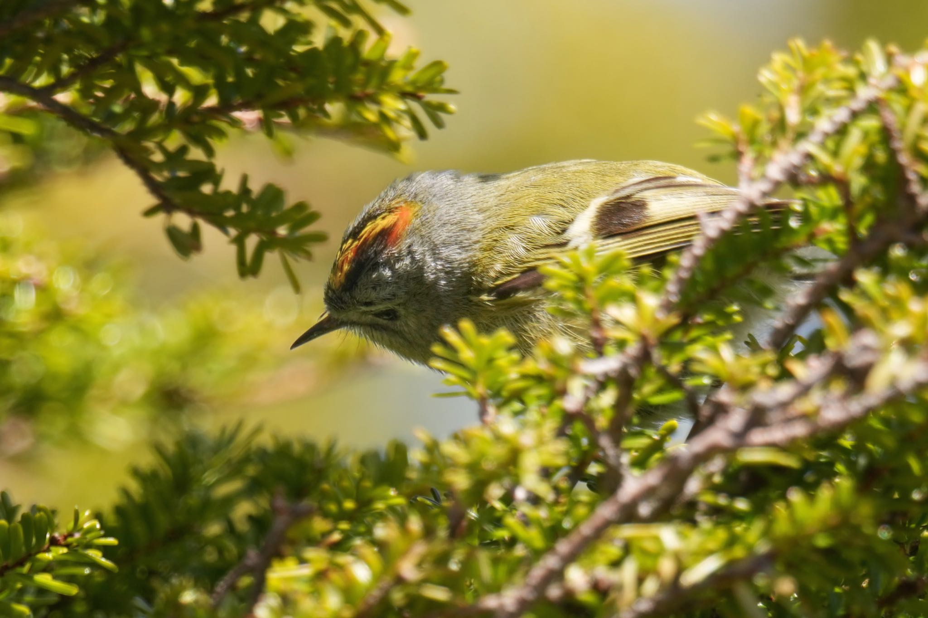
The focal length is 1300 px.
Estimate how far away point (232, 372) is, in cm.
20.5
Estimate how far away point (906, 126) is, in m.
0.125
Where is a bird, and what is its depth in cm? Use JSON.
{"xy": [499, 245], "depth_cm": 21.9}
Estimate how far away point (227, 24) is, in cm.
14.3
